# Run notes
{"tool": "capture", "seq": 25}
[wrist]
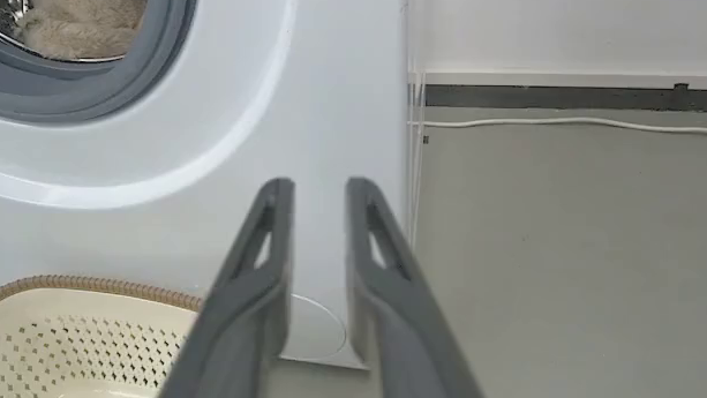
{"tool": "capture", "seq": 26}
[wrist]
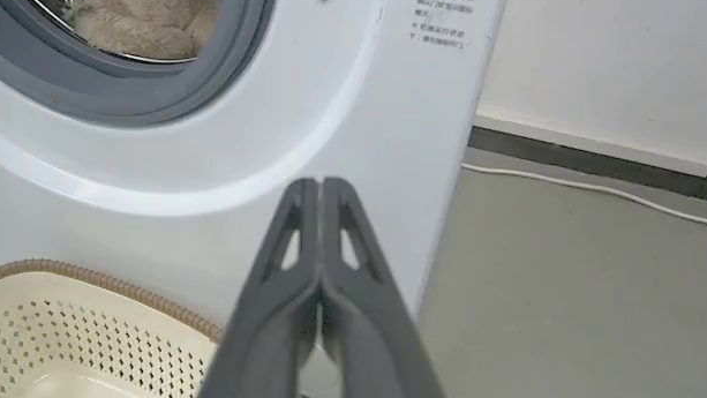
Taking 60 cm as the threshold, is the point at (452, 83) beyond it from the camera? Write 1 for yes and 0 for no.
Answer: 0
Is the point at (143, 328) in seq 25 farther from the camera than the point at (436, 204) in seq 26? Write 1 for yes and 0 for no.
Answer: 1
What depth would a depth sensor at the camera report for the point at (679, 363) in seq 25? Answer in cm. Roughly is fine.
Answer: 62
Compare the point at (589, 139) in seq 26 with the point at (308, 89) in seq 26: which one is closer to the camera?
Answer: point at (308, 89) in seq 26
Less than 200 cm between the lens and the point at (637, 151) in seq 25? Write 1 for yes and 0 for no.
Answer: 1
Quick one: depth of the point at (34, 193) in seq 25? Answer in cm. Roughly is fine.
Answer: 50
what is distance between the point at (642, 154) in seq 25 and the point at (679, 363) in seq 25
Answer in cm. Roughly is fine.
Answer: 35
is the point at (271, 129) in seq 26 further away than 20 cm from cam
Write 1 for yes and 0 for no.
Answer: 1
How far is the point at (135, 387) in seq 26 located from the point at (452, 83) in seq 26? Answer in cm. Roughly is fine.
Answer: 48
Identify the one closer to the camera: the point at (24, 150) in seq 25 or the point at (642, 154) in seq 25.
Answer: point at (24, 150) in seq 25
